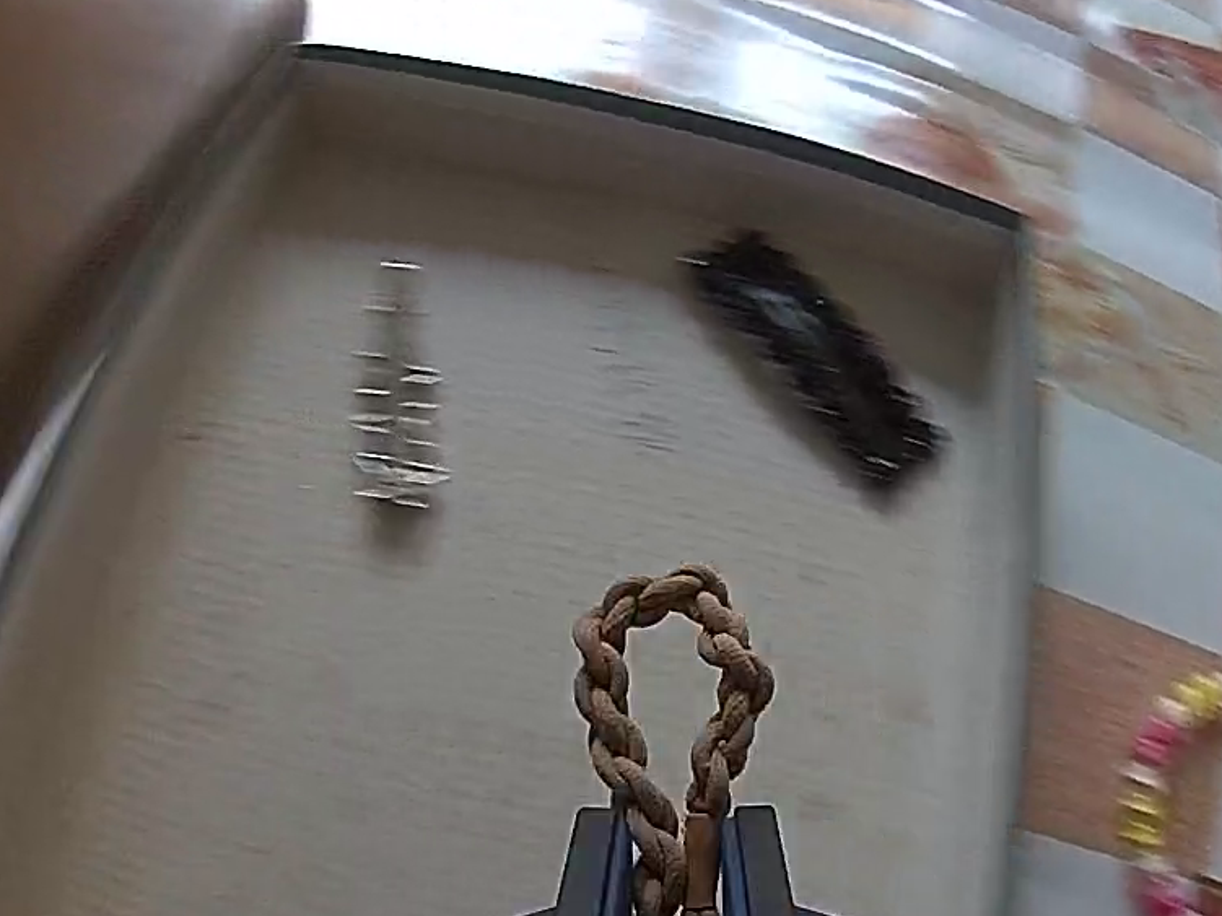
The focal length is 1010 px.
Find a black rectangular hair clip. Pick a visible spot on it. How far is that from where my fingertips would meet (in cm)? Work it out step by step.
Where the fingertips would meet: pixel (677, 842), depth: about 13.1 cm
Black rectangular hair clip: pixel (816, 363), depth: about 24.8 cm
Forward = object depth - fingertip depth = 24.8 - 13.1 = 11.7 cm
Right of the fingertips: about 3.5 cm
Down from the fingertips: about -8.9 cm
Total distance = sqrt(forward^2 + right^2 + down^2) = sqrt(11.7^2 + 3.5^2 + (-8.9)^2) = 15.1 cm
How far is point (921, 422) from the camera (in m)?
0.253
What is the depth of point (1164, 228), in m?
0.312
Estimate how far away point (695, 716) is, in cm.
21.7
